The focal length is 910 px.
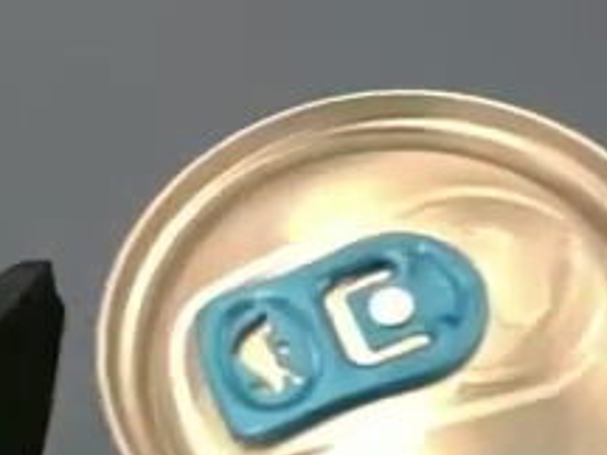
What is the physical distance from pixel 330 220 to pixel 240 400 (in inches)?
0.76

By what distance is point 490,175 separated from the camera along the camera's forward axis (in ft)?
0.279

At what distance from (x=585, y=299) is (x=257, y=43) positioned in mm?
251

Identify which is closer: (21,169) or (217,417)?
(217,417)

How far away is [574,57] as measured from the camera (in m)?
0.294

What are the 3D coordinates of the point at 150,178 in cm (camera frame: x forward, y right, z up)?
(27.9, -4.8, 1.5)

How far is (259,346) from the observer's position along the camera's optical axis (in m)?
0.078

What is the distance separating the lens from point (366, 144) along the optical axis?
89mm

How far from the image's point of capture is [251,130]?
89mm

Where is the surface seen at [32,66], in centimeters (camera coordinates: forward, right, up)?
(31.8, -9.8, 5.8)

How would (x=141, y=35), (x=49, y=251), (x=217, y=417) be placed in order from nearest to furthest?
(x=217, y=417) → (x=49, y=251) → (x=141, y=35)

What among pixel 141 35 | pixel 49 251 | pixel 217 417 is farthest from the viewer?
pixel 141 35

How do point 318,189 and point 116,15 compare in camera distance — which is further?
point 116,15

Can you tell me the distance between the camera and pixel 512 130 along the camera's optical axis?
0.088 meters

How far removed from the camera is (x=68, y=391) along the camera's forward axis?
0.234 metres

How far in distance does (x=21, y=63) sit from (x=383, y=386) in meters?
0.280

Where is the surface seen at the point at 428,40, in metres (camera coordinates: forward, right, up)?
(0.306, 0.042, 0.063)

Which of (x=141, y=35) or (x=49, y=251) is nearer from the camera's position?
(x=49, y=251)

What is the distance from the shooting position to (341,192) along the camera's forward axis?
86mm

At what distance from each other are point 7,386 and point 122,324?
19mm

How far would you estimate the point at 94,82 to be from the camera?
1.015 ft
